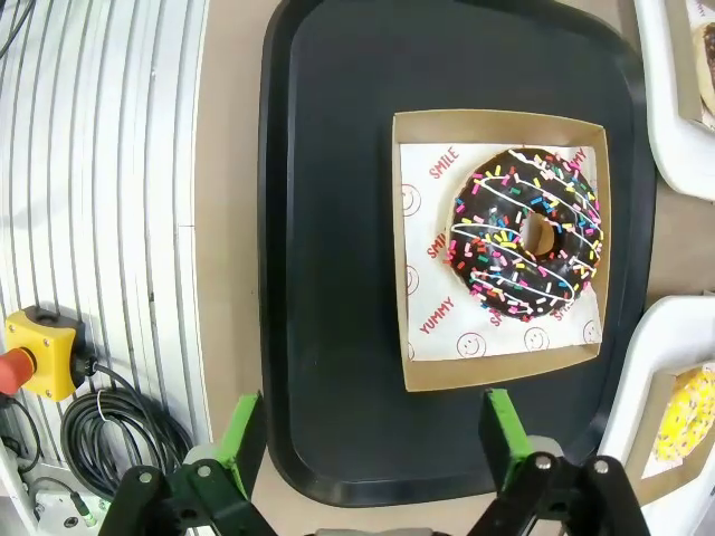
- Which is nearer to us in this shot, the black tray at <325, 223> or the emergency-stop button at <34, 352>?
- the black tray
- Estimate the camera's range to the surface at <478, 63>. (in mm) Don't use digits.
- two hundred eleven millimetres
- Using depth, how far is the black tray at <325, 223> from the emergency-stop button at <34, 352>? (in mm) Don't use digits.
- three hundred twenty millimetres
- The surface at <229, 126> and the surface at <310, 254>: distance? (in mm) Don't use digits.
- eighty-five millimetres
- What's the depth to the surface at <600, 183>? (in mm) Don't use digits.
- two hundred four millimetres
